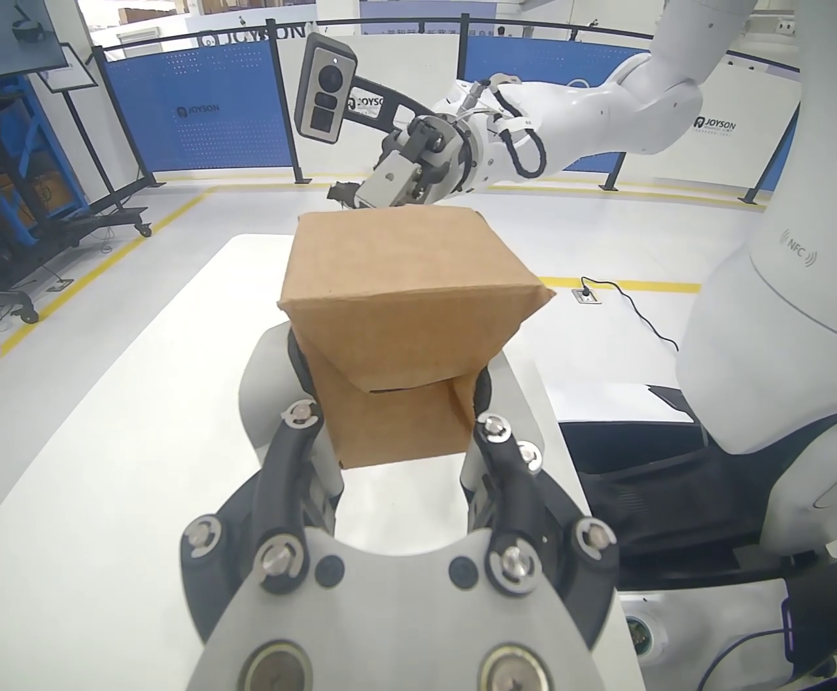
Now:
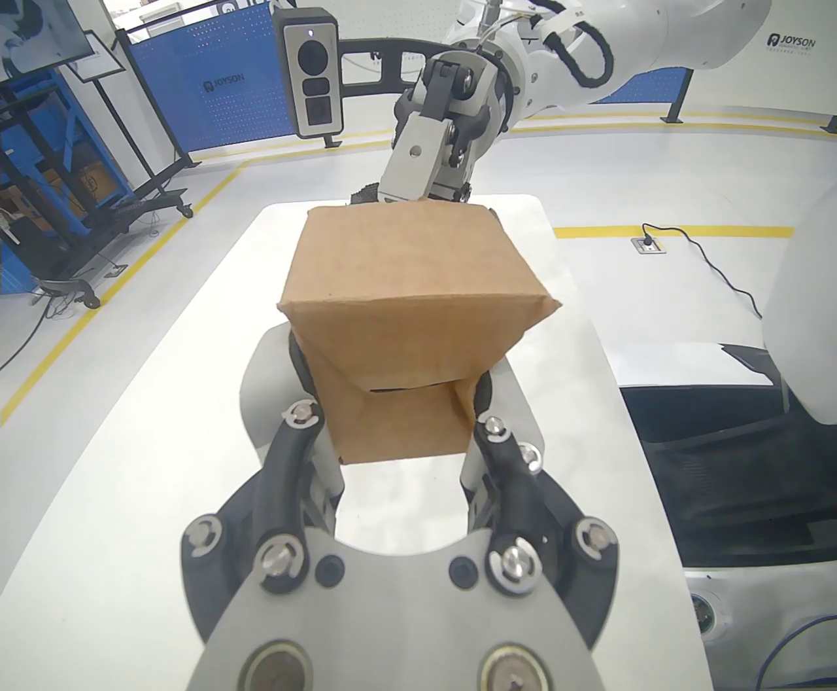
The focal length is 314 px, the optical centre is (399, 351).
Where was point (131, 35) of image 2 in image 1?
[107, 53]
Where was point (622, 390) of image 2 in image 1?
[561, 424]
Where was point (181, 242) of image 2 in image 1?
[136, 260]
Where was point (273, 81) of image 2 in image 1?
[248, 116]
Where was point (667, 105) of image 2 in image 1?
[605, 174]
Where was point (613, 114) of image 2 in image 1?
[558, 179]
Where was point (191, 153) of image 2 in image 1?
[155, 173]
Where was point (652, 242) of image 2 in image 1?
[590, 293]
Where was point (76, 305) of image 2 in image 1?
[11, 318]
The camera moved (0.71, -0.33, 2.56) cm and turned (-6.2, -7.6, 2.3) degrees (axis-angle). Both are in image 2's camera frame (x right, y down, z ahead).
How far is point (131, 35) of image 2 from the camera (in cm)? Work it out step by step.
In image 1: (107, 53)
Lens distortion: too large to triangulate
Estimated depth ≈ 230.3 cm
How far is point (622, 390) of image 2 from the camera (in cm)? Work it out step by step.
In image 1: (561, 424)
Lens distortion: small
With the camera's turn undone = (561, 424) rotated by (6.2, 7.6, -2.3) degrees = (617, 386)
Disparity in x = 617 − 622 = -5 px, too small to triangulate
Estimated depth ≈ 59.6 cm
